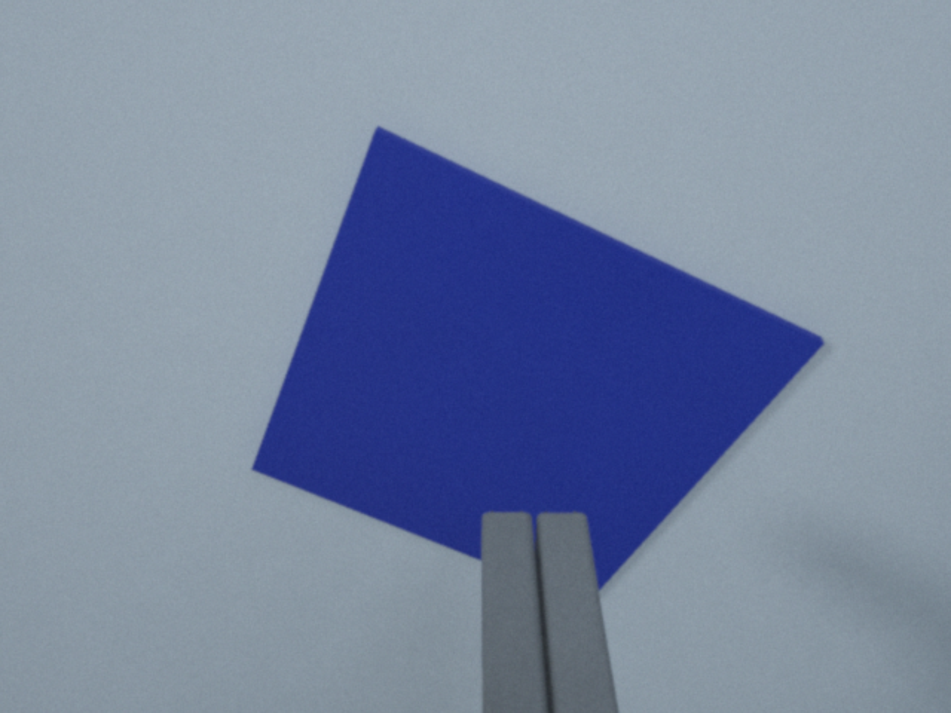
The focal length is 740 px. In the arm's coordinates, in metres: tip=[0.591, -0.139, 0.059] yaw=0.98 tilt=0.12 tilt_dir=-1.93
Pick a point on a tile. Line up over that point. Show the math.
Tile: pixel (511, 366)
Where the gripper would land: (546, 356)
Offset right in the picture ≈ -0.009 m
Offset up in the picture ≈ -0.003 m
Picture right, in the arm's axes = (cos(yaw), sin(yaw)) = (cos(0.98), sin(0.98)) = (0.557, 0.830)
Picture up, in the arm's axes = (-sin(yaw), cos(yaw)) = (-0.830, 0.557)
Move = offset right × picture right + offset up × picture up = -0.009 × (0.557, 0.830) + (-0.003) × (-0.830, 0.557) = (-0.003, -0.009) m
Target = tip + move = (0.591, -0.139) + (-0.003, -0.009) = (0.588, -0.148) m
Distance to move = √((-0.003)² + (-0.009)²) = 0.009 m
Lined up before the move (within 0.02 m)? 0.009 < 0.02, so yes
